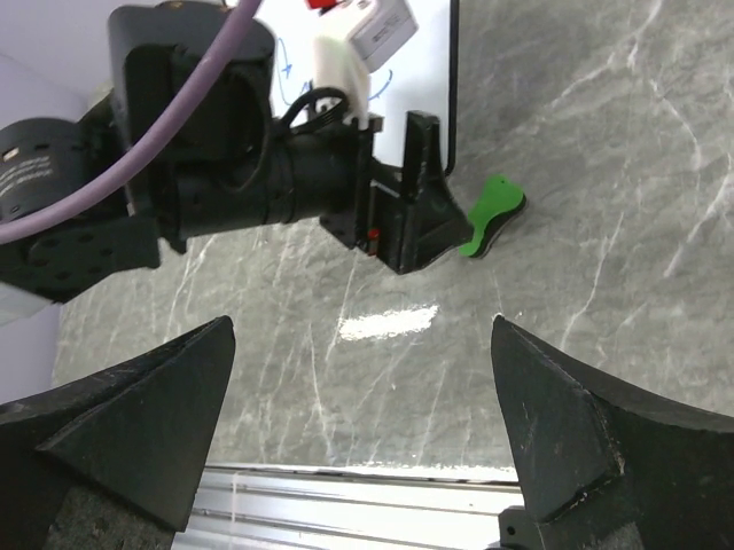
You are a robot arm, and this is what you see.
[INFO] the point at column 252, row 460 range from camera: 49.6 cm
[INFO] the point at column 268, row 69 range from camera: 20.8 cm
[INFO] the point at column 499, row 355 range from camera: 13.9 cm
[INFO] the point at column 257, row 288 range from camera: 54.4 cm
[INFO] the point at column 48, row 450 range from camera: 6.6 cm
